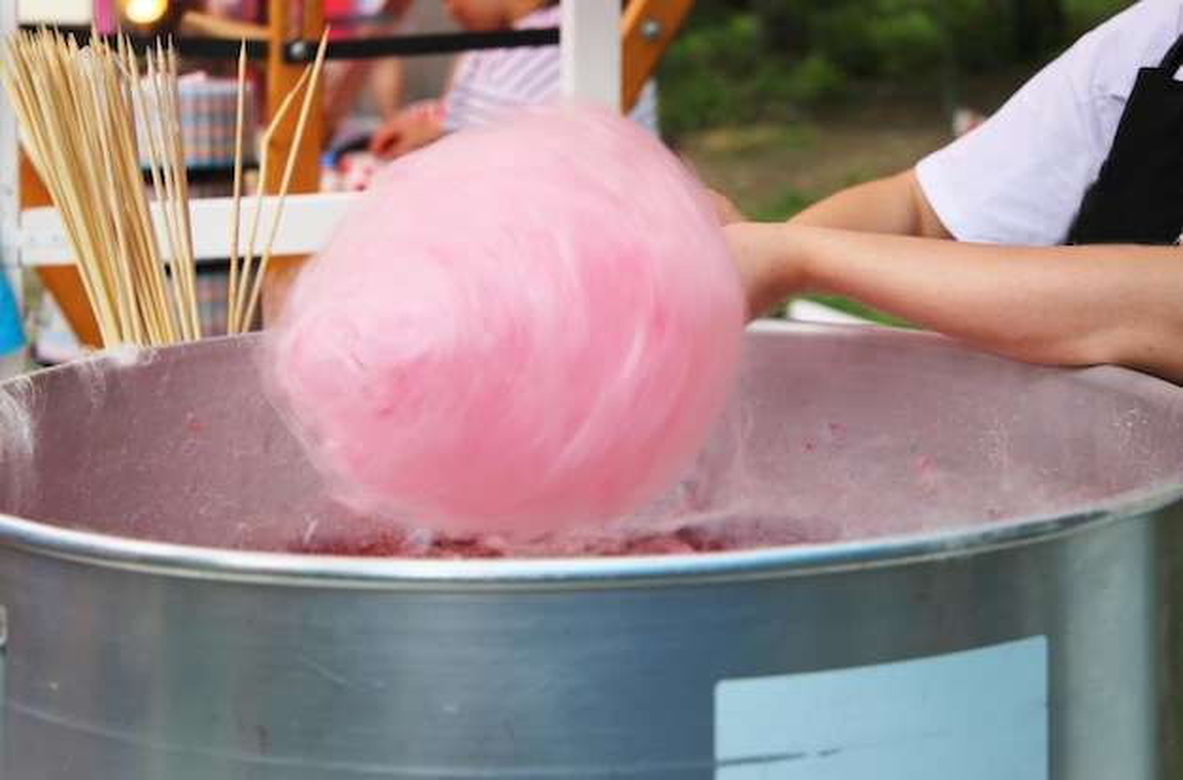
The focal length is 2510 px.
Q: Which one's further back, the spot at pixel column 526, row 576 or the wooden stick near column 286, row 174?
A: The wooden stick near column 286, row 174
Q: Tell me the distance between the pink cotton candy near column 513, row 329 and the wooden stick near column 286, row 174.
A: 0.56 m
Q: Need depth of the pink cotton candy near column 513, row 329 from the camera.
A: 1.23 m
